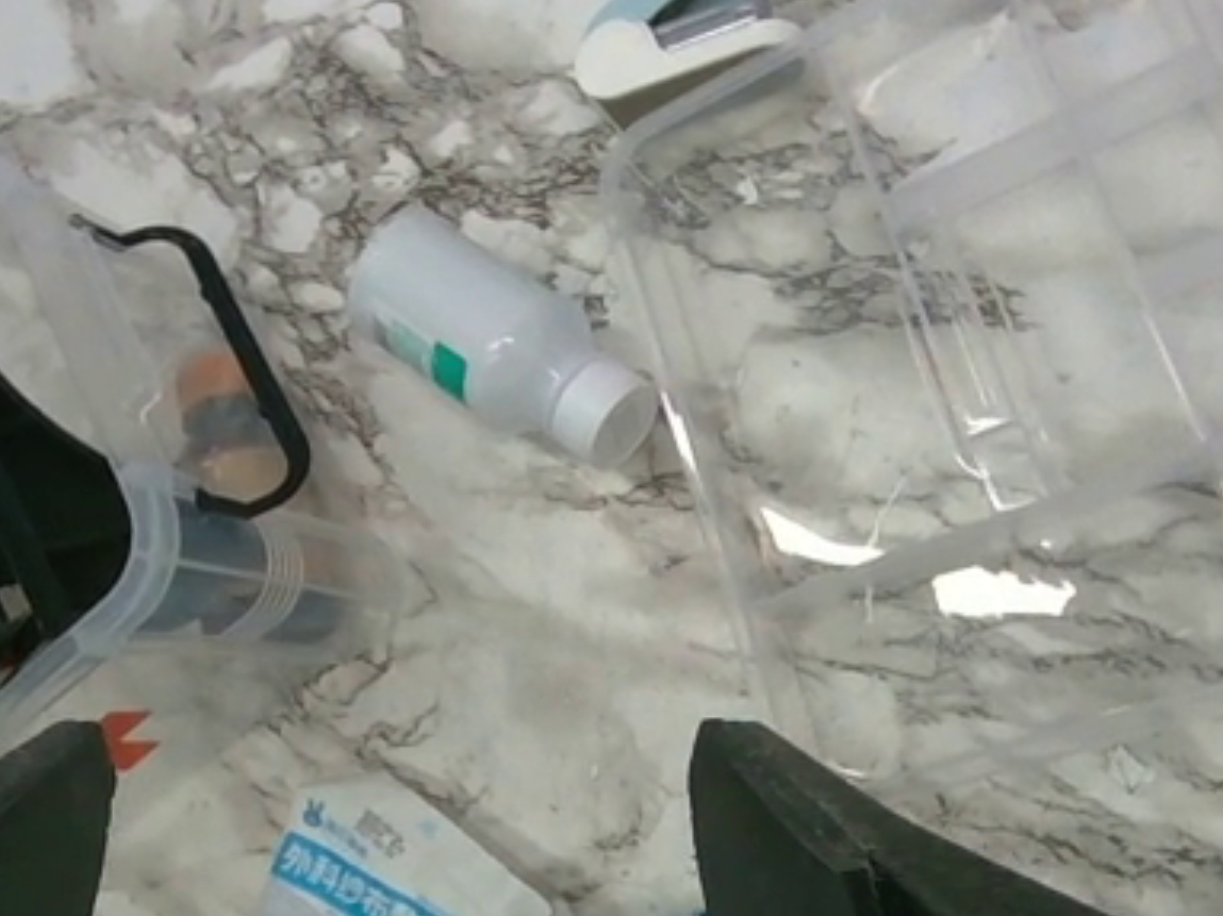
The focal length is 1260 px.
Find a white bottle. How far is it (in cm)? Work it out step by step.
Location: (461, 314)
Edge pixels: (362, 256), (646, 435)
Size in the image = √((646 − 362)² + (435 − 256)²) = 336 px
Physical size ≈ 10.4 cm
Distance from the camera = focal length × physical size ÷ size in the image = 1260 × 10.4 ÷ 336 = 39.0 cm
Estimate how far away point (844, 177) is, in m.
0.358
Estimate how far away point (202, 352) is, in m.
0.476
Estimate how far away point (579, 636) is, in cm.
38.4
